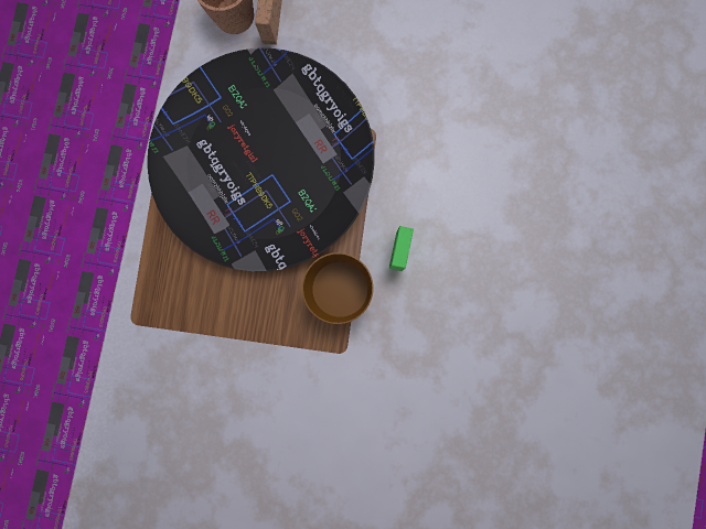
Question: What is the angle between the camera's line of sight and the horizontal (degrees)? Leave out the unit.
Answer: 86

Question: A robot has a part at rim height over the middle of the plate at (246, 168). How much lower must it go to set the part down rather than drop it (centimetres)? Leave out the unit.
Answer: 1.8

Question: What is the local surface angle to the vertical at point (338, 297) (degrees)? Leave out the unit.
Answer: 90

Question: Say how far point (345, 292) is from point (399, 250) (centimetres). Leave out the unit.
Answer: 8.3

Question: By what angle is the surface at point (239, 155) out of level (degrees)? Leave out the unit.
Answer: 0

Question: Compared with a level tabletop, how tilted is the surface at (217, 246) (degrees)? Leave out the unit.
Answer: 26

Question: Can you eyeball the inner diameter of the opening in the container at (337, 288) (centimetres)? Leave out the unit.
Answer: 6.9

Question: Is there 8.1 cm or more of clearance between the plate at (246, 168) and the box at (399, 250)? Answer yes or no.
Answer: no

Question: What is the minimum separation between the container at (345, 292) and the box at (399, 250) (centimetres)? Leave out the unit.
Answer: 2.4

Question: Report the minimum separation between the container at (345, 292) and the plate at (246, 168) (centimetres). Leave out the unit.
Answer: 1.1

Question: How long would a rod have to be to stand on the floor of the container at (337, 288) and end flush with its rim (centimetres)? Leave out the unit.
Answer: 5.3

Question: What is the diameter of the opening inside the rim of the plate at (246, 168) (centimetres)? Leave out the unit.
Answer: 24.9

